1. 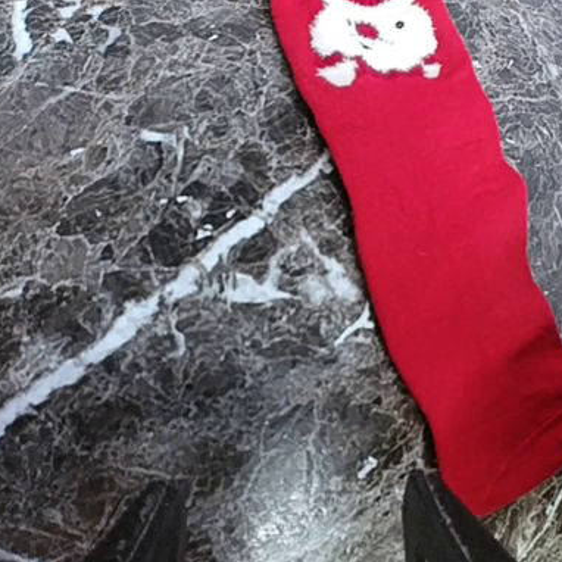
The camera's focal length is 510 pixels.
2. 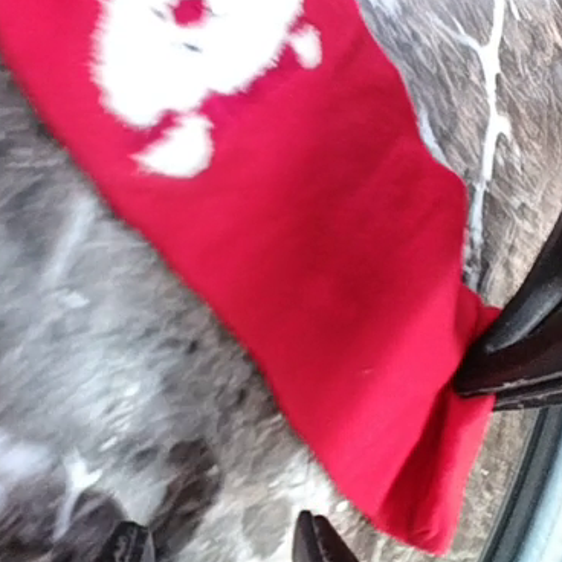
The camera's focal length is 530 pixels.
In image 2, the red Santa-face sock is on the left.
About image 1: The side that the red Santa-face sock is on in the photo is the right.
